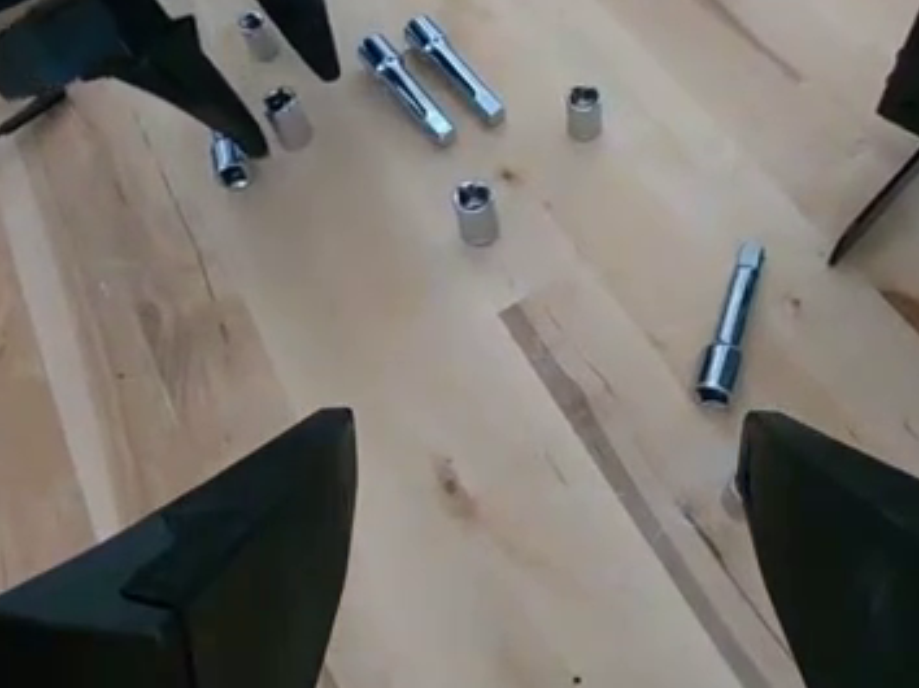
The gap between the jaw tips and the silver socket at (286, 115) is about 316 mm.
